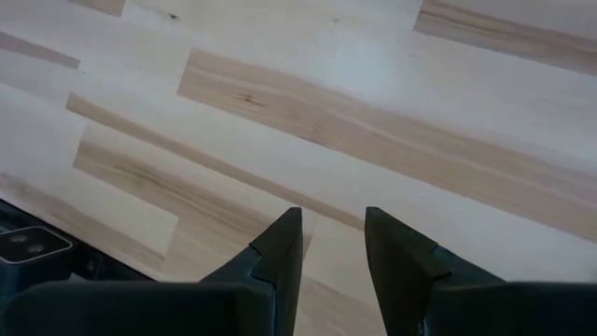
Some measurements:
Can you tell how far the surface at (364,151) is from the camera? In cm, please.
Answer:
20.4 cm
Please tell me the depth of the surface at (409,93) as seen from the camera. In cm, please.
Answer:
19.8 cm
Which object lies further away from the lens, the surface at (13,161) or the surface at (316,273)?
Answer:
The surface at (13,161)
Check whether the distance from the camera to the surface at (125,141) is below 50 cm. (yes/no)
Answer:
Yes
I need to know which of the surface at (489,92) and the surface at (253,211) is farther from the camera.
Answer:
The surface at (253,211)
